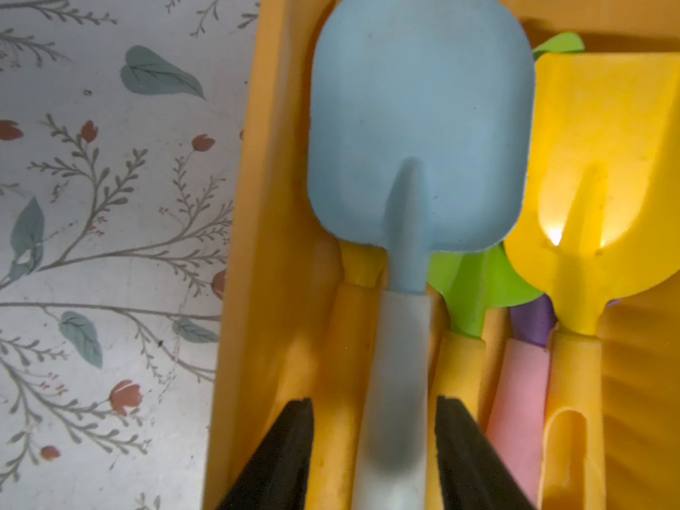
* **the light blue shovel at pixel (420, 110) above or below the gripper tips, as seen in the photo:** above
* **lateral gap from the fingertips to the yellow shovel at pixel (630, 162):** right by 0.098m
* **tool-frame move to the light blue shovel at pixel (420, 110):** right by 0.017m / up by 0.071m / forward by 0.052m
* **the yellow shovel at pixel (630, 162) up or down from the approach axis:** up
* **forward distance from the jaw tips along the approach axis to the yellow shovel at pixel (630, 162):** 0.058m
